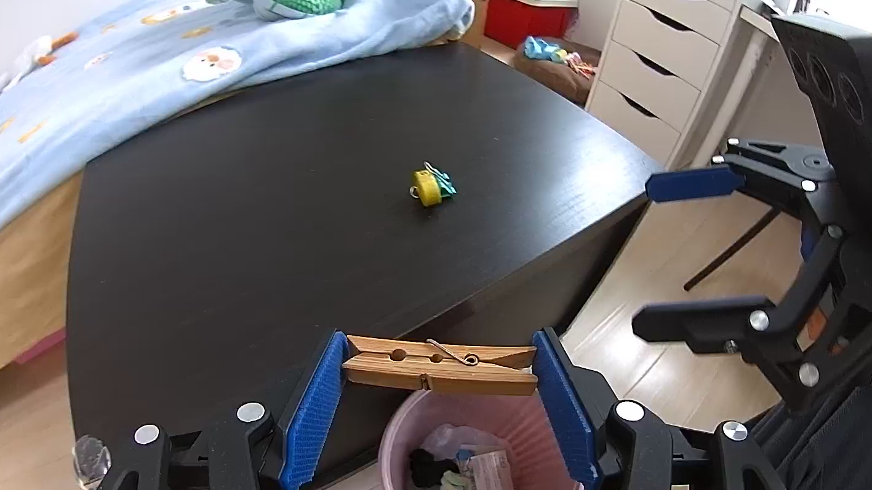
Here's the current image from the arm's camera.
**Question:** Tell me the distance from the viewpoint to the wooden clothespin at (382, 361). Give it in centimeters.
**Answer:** 11.0 centimeters.

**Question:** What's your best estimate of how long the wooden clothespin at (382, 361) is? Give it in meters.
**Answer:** 0.055 meters.

